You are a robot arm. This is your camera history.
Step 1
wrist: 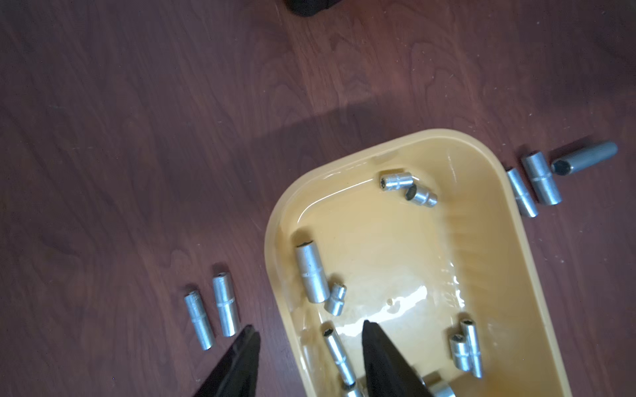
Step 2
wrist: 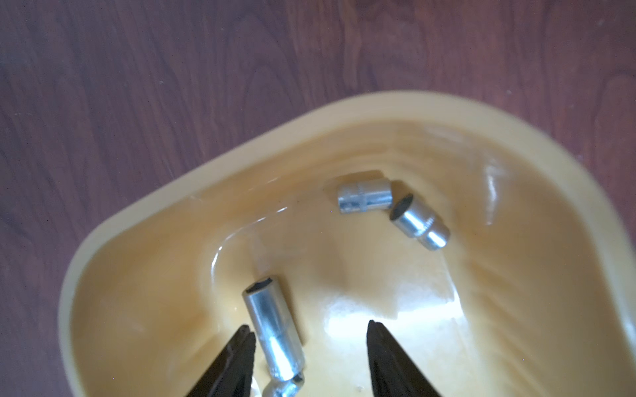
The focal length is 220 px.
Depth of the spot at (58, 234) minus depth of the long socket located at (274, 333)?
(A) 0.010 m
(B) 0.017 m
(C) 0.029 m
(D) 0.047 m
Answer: D
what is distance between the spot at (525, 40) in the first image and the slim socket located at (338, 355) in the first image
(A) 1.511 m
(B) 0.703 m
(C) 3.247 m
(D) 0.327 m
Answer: D
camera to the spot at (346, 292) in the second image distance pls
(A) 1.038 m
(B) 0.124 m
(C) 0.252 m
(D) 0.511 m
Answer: B
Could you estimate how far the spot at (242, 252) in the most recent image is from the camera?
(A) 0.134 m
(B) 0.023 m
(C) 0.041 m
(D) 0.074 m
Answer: A
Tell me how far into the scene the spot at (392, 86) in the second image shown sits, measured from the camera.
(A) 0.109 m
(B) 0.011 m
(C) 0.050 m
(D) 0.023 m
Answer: A
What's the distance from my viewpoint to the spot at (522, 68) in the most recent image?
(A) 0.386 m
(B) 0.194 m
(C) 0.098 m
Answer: C
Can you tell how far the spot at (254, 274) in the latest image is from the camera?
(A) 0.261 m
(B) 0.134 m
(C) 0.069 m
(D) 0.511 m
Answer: B
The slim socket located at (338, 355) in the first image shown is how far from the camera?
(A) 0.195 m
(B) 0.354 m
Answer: A
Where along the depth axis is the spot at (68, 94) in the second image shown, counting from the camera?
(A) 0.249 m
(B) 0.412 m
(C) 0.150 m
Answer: C
